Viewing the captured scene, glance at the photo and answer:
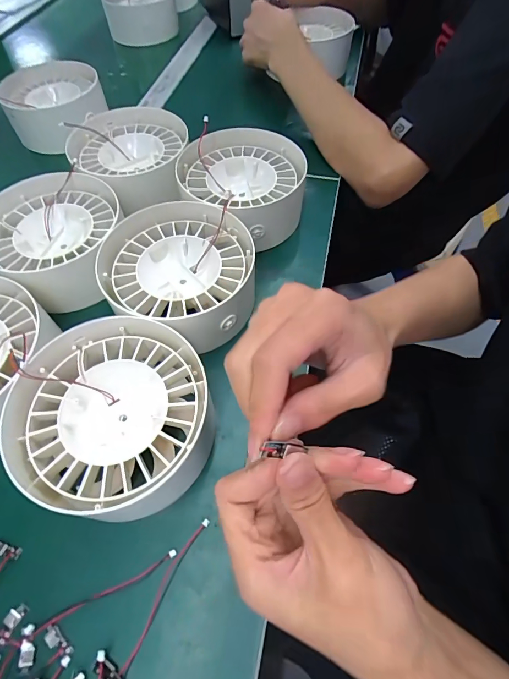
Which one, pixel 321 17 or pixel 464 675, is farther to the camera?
pixel 321 17

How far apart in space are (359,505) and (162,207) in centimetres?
35.3

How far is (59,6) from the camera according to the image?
0.793 meters

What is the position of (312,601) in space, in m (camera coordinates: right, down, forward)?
(0.025, 0.112, 0.158)

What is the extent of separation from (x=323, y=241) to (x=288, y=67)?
249 mm

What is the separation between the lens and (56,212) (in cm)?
37.7

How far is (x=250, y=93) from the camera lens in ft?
1.952

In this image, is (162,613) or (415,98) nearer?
(162,613)

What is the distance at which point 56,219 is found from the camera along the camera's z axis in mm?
379

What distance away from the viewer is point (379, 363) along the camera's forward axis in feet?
0.634

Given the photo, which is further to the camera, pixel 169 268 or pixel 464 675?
pixel 169 268

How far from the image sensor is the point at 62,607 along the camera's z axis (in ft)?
0.784

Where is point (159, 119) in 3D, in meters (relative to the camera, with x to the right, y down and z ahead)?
(-0.121, -0.279, 0.444)

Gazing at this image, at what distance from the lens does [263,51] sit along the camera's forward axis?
1.691 ft

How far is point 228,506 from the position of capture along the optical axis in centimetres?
17.5

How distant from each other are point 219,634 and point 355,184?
0.465 metres

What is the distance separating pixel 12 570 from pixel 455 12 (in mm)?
778

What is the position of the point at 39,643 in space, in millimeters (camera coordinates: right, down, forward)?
(-138, 194, 231)

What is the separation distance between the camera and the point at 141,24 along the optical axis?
66.3cm

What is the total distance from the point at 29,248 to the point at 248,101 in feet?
1.459

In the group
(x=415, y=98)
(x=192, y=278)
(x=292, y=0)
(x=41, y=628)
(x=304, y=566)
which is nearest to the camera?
(x=304, y=566)

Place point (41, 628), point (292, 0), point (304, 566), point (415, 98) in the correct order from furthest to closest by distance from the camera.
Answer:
1. point (292, 0)
2. point (415, 98)
3. point (41, 628)
4. point (304, 566)

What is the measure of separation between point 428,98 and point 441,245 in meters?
0.416
